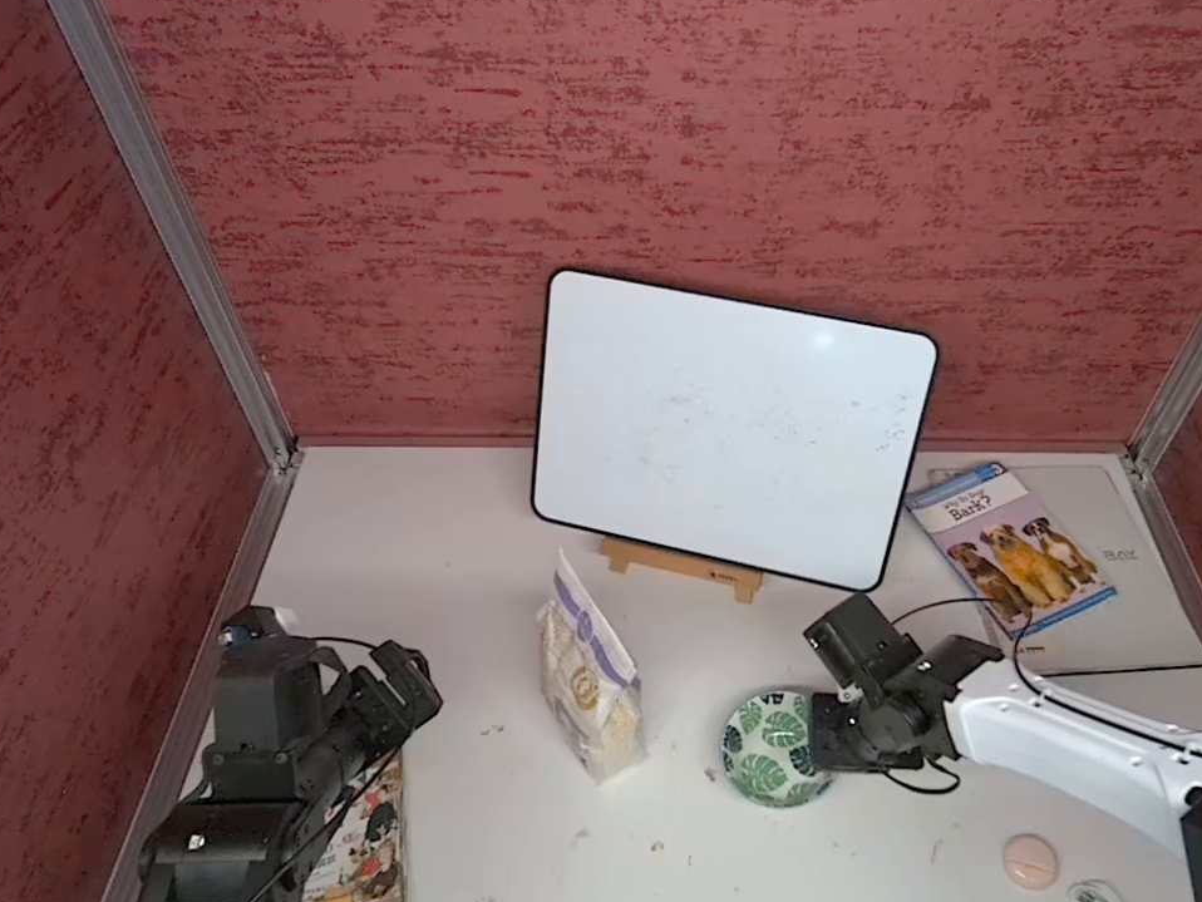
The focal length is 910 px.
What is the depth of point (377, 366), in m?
1.18
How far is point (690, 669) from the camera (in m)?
1.01
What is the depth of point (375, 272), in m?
1.06
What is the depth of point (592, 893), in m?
0.86
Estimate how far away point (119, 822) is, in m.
0.93
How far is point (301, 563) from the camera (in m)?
1.11
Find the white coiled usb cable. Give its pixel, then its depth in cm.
(1088, 895), 84.9 cm
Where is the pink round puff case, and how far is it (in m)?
(1033, 861), 0.871 m
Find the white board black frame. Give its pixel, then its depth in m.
(782, 440), 0.983 m
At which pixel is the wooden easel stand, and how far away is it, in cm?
(744, 582), 104.2 cm
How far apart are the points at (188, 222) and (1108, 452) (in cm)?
118.2
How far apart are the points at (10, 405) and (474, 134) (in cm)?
49.4
